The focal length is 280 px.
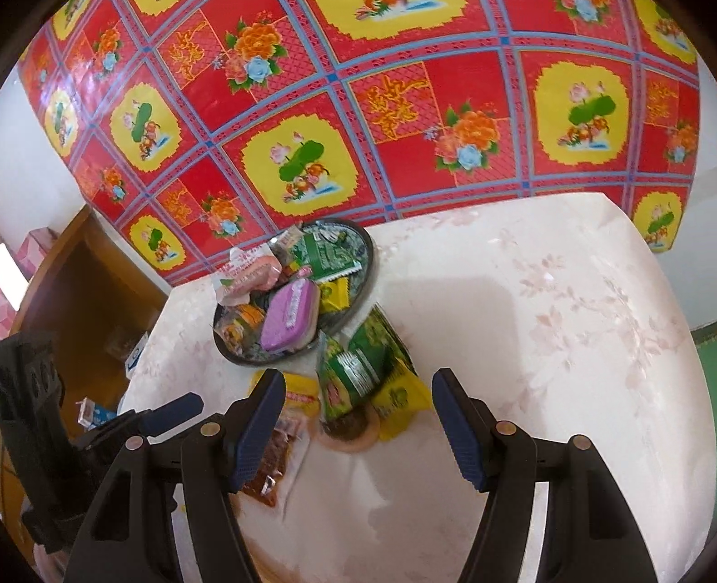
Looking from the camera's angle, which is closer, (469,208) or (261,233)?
(469,208)

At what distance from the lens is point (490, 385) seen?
142mm

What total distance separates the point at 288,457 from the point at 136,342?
0.70m

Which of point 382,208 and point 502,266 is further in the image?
point 382,208

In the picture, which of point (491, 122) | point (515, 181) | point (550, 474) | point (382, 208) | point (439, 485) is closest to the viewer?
point (550, 474)

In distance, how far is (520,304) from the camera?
0.537 feet

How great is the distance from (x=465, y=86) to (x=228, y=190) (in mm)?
270

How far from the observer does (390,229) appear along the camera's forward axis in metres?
0.27

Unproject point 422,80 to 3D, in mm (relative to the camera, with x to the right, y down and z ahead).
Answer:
(52, -173, 177)

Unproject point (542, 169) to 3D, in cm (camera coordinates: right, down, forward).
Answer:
(18.1, -12.2, 21.3)

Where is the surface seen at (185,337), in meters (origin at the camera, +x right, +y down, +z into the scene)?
(-0.218, 0.056, 0.300)

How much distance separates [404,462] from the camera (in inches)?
5.29

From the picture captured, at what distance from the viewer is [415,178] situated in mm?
253

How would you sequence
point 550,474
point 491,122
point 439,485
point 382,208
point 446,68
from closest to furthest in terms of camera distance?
1. point 550,474
2. point 439,485
3. point 446,68
4. point 491,122
5. point 382,208

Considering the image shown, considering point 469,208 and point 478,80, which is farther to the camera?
point 469,208

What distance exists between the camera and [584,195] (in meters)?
0.20

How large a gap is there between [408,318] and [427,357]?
0.117 feet

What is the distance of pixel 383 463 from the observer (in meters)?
0.14

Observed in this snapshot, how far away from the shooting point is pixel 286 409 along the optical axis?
177 mm

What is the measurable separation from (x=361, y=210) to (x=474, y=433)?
0.26 m

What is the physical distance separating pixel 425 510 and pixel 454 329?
115mm

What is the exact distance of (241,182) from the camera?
0.907 ft

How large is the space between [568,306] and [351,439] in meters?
0.16
